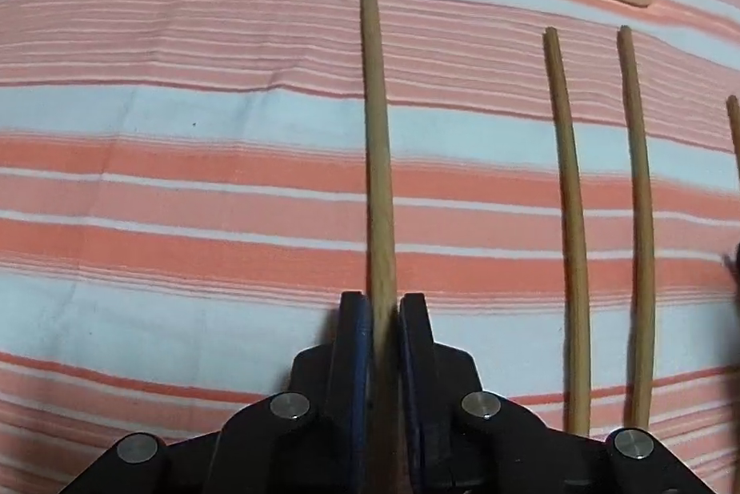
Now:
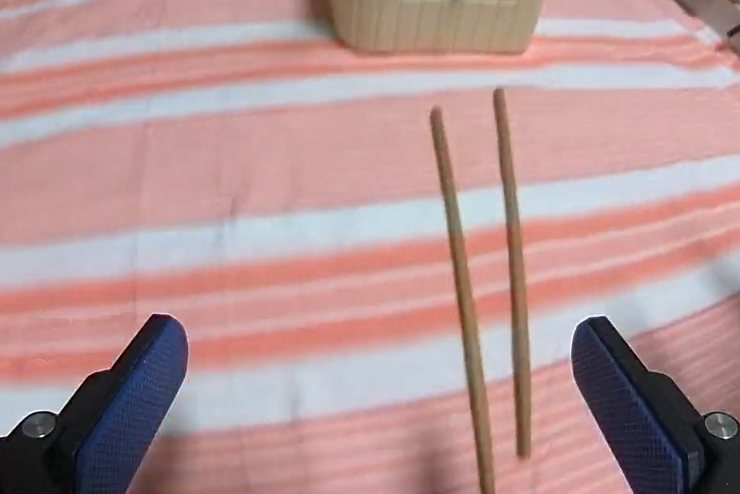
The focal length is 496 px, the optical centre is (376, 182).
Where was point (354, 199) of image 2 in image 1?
[440, 103]
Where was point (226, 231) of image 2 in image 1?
[255, 106]
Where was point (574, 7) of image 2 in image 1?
out of view
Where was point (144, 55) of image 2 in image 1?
out of view
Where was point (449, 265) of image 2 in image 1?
[556, 209]
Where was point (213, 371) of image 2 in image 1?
[183, 290]
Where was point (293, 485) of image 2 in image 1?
out of view
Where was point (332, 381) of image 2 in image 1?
hidden
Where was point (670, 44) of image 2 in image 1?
out of view
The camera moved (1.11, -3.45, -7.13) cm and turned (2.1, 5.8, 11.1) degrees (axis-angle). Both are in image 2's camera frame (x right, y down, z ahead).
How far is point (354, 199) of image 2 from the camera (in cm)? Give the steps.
Match in image 1: (440, 103)
Lens distortion: small
Without the rotation = (440, 103) rotated by (-2.1, -5.8, -11.1) degrees = (375, 116)
Shift in y = 116 - 199 = -83 px
Pixels from centre = 116 - 182 = -66 px
Depth = (focal length * move down - pixels from centre * move ahead) / shift = (496 * (-3.45) - (-66) * (-7.13)) / (-83) = (-1711.2 - 470.58) / (-83) = -2181.78 / (-83) = 26.3 cm
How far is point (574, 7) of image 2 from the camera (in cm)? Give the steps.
Match in image 1: out of view, so can't triangulate
Depth by eye ~ 45.0 cm
